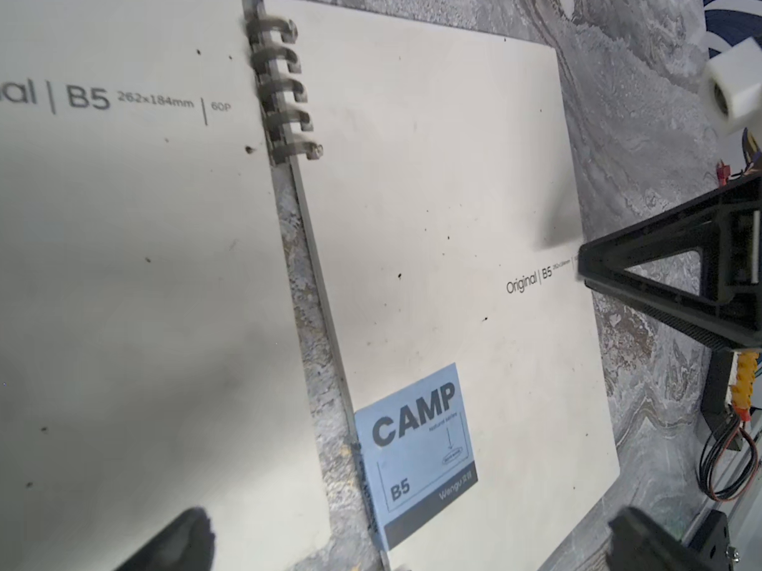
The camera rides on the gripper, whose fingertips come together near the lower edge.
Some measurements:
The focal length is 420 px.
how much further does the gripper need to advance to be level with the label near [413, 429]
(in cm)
7.5 centimetres
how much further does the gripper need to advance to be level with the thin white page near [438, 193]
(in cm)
13.2 centimetres
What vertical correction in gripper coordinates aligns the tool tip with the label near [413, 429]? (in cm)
4.2 centimetres down
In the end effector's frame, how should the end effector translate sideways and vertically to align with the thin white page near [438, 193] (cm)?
1.1 centimetres to the right, 4.0 centimetres up
